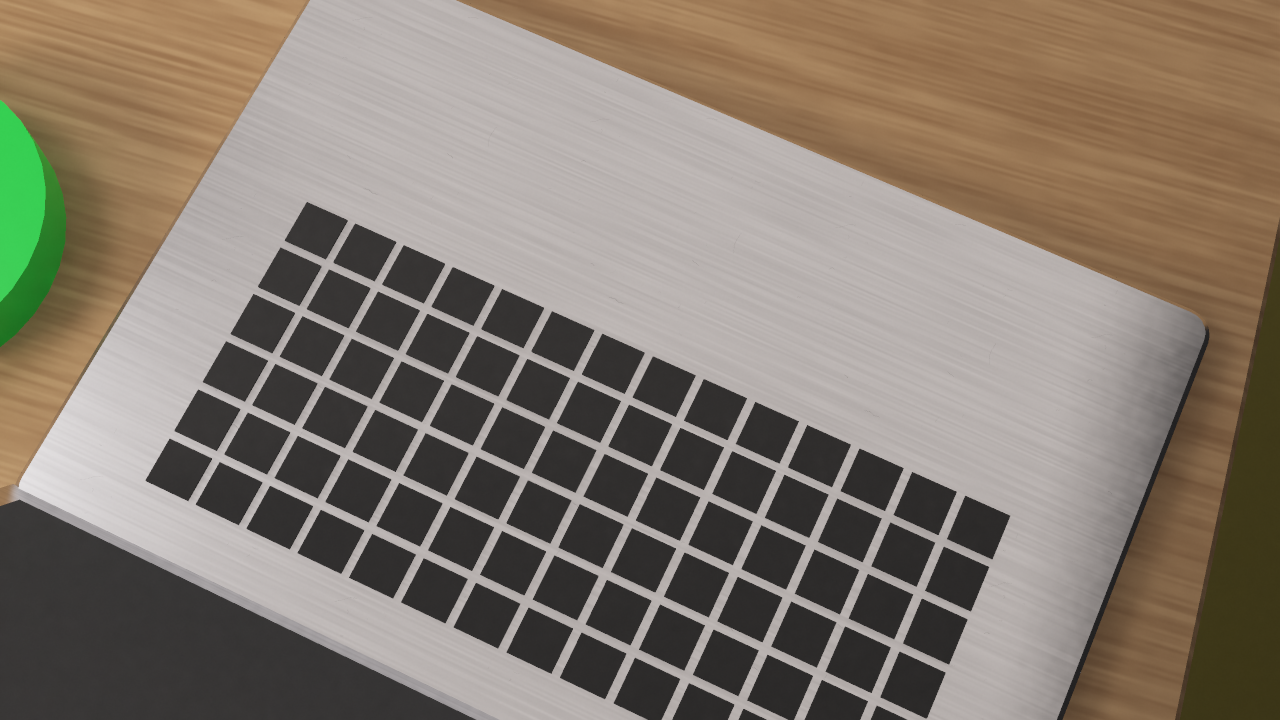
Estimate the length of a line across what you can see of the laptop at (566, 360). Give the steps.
Physical size ≈ 37.7 cm
Edges: (89, 360), (1201, 360)
Size in the image = 1201 - 89 = 1112 px
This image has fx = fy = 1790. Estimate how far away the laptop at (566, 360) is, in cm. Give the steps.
Depth = focal length × physical size / size in the image = 1790 × 37.7 / 1112 = 60.7 cm
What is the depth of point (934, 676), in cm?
57.1
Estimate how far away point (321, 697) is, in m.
0.527
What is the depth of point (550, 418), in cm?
59.9
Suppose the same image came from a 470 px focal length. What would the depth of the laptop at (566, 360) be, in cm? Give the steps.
Depth = focal length × physical size / size in the image = 470 × 37.7 / 1112 = 15.9 cm
